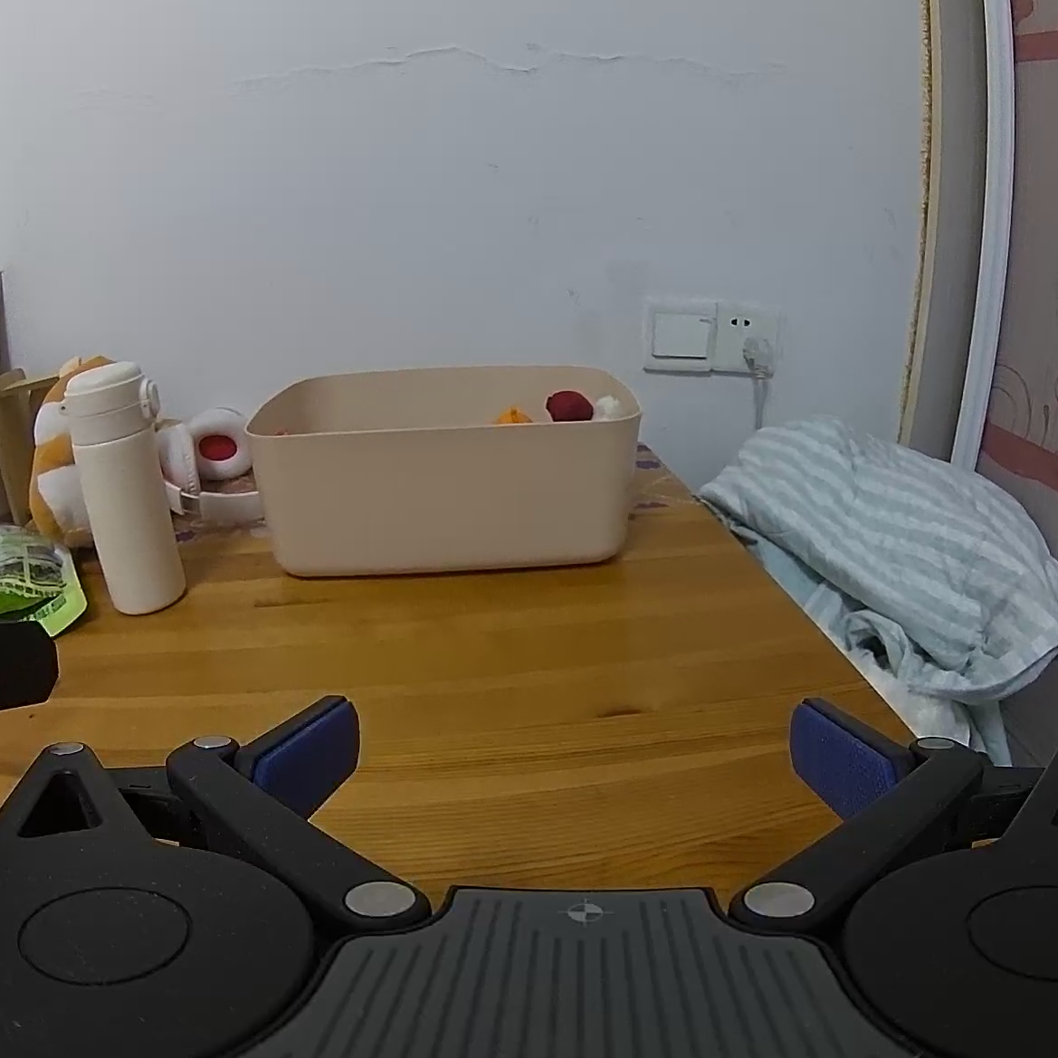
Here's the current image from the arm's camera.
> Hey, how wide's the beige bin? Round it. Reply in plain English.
Close to 27cm.
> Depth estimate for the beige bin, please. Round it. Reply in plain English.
Depth: 43cm.
